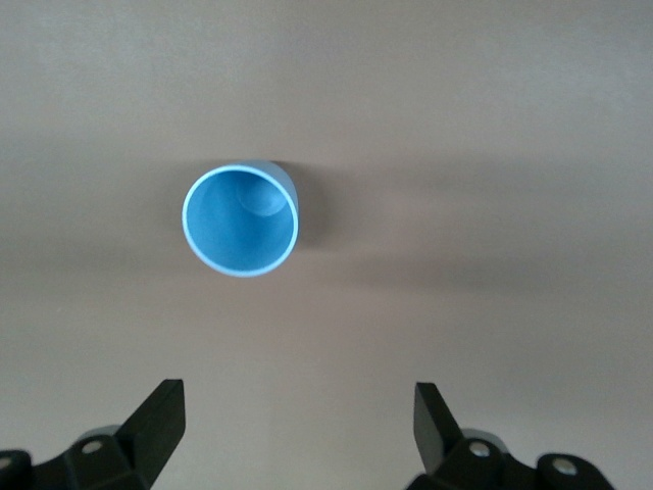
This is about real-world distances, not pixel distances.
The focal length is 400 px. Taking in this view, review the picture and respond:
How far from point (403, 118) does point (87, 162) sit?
11.25 inches

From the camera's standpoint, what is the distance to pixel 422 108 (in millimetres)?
339

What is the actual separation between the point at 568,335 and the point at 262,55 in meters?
0.409

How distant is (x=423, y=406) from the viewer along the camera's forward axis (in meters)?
0.131

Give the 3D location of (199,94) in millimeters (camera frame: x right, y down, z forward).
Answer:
(-111, -130, 335)

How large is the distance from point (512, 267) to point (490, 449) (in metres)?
0.321

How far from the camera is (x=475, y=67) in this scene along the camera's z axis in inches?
12.94

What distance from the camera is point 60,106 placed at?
338 millimetres

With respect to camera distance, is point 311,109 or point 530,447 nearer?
point 311,109

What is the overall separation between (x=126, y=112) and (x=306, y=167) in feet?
0.535

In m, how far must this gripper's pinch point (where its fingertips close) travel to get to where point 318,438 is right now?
0.341

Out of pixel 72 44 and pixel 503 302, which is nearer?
pixel 72 44

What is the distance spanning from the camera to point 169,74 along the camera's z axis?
0.330m

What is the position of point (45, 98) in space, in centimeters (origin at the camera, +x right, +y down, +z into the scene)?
(-24.3, -12.7, 33.5)

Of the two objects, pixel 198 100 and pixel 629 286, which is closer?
pixel 198 100

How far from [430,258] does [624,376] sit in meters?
0.268

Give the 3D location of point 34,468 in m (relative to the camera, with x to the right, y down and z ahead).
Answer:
(-0.078, 0.059, 0.104)

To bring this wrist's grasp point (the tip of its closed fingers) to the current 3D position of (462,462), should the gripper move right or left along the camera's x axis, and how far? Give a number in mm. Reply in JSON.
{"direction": "right", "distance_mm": 44}

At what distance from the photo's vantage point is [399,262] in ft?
1.271

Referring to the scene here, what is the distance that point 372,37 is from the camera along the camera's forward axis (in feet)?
1.052

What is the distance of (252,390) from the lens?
0.438 m

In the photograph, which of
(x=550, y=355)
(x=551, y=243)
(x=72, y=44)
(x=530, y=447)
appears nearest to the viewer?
(x=72, y=44)

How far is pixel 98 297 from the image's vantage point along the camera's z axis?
40.0 cm

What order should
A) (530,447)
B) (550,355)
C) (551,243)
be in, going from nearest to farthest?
(551,243) < (550,355) < (530,447)

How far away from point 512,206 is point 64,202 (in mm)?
420

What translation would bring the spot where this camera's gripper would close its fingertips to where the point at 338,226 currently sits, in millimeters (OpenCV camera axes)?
(19, -79, 211)

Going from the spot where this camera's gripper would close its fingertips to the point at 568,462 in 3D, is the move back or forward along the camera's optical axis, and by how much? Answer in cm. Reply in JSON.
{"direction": "back", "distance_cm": 6.9}
